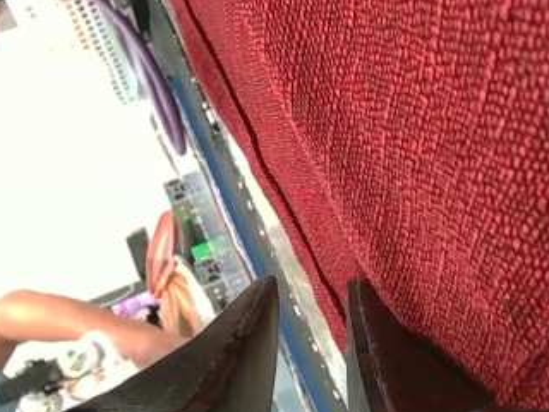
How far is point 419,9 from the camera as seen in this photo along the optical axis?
2.73 inches

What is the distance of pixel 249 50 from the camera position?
167mm

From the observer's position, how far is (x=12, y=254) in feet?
8.386

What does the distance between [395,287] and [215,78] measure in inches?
4.45

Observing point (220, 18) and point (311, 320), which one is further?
point (311, 320)

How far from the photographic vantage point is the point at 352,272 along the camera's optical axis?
0.155 metres

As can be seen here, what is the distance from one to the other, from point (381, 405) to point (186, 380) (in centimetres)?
2.6

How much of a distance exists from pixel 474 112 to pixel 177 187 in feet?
2.717

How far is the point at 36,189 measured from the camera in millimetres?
2503

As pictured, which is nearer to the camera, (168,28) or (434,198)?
(434,198)

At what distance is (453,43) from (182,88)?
31.8 centimetres

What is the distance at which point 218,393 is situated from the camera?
90 mm

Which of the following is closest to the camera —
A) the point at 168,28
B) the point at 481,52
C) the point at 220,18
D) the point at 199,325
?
the point at 481,52

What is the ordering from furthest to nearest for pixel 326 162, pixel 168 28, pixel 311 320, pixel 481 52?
pixel 168 28
pixel 311 320
pixel 326 162
pixel 481 52

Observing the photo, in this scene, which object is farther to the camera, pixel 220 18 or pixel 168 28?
pixel 168 28

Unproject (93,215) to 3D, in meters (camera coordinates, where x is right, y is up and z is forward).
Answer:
(-0.668, -0.036, 2.577)

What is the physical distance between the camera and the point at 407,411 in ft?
0.251

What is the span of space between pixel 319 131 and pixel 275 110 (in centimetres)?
4.7

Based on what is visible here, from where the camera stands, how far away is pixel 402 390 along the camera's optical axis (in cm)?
8.4

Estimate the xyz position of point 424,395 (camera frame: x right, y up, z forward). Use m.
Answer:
(0.019, -0.023, 0.082)

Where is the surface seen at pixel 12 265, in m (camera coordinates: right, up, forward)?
(-0.959, -0.219, 2.568)

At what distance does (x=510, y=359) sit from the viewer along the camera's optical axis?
0.257ft
